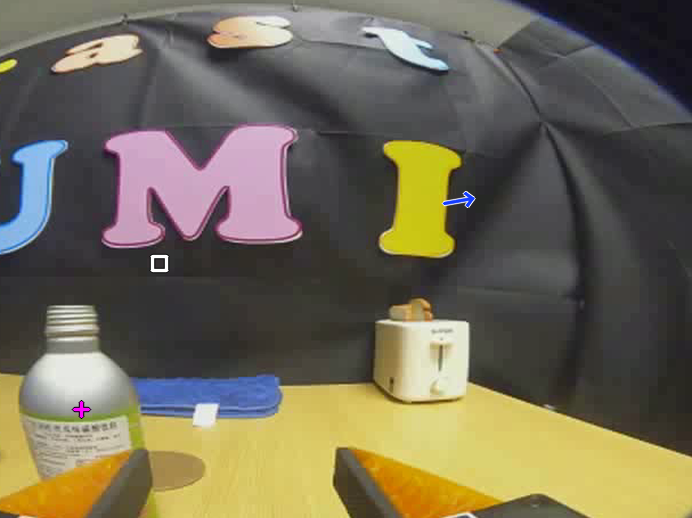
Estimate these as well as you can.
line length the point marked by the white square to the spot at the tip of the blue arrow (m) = 0.64
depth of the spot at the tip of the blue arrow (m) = 0.73
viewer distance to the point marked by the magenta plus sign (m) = 0.11
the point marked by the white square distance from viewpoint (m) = 0.59
